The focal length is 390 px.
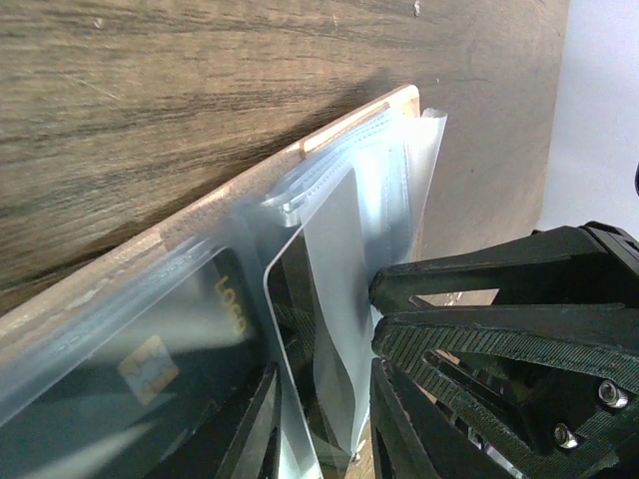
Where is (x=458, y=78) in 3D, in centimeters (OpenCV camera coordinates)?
(6.8, -8.3, 19.6)

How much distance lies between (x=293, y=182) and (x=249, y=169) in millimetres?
11

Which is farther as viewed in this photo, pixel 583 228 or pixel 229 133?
pixel 583 228

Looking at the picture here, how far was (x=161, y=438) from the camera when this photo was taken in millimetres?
73

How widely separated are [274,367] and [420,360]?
0.050m

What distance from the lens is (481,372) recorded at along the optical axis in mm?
133

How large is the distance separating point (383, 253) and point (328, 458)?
0.072 m

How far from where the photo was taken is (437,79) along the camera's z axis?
0.573 ft

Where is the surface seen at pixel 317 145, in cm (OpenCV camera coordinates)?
(-0.2, -2.5, 10.2)

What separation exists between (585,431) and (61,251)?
13.7cm

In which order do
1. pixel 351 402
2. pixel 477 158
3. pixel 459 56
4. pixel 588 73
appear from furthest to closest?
pixel 588 73, pixel 477 158, pixel 459 56, pixel 351 402

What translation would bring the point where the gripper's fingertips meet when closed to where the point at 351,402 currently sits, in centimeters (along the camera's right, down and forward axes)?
(0.9, 2.0, 3.9)

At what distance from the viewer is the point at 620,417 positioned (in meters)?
0.105

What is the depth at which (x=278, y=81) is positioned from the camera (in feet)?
0.310

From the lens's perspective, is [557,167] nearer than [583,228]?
No

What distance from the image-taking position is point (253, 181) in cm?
8.9

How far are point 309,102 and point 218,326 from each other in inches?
2.48

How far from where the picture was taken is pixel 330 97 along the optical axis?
4.44 inches

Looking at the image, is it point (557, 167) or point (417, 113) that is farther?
point (557, 167)

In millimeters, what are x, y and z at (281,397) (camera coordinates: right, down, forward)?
(-11, 39, 98)

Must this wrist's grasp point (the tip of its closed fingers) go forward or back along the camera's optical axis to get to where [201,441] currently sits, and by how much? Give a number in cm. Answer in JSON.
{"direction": "back", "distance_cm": 3.6}

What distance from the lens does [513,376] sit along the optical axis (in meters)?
0.133

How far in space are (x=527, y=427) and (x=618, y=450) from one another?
2.4cm

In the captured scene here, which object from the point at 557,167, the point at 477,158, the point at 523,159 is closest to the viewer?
the point at 477,158

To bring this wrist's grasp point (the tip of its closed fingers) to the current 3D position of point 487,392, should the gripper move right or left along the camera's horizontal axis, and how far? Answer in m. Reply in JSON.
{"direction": "right", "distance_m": 0.053}

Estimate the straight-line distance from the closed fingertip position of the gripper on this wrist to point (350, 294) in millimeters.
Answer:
34

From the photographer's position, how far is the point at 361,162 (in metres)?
0.112
